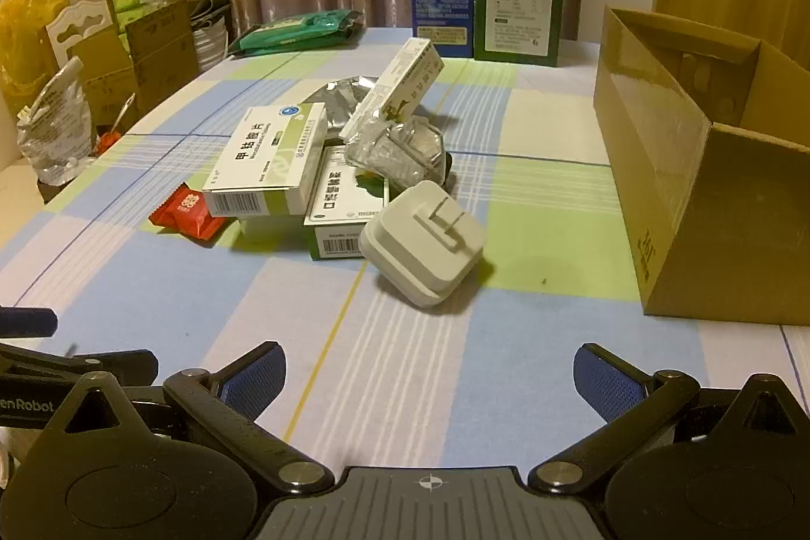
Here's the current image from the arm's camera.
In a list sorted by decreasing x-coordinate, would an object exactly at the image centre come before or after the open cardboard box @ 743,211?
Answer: after
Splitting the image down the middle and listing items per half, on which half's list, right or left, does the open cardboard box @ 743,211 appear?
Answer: right
